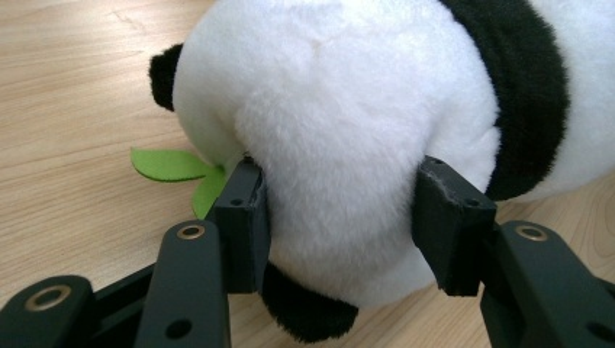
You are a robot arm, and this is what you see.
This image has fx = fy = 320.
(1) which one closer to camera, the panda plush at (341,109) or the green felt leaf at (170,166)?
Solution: the panda plush
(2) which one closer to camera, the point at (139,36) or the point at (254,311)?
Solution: the point at (254,311)
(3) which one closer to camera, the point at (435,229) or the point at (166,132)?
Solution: the point at (435,229)
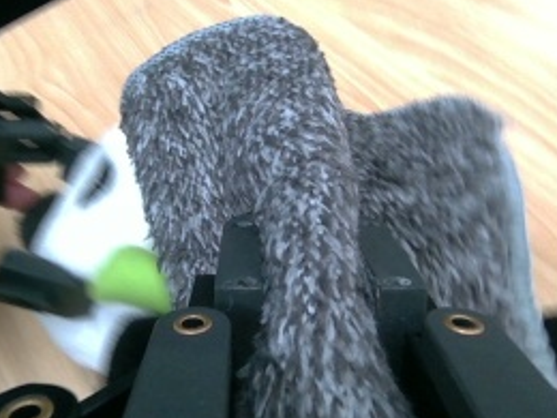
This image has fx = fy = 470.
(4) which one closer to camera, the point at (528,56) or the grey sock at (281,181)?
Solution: the grey sock at (281,181)
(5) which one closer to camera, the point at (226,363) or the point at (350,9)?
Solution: the point at (226,363)
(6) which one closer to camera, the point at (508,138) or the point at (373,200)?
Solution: the point at (373,200)
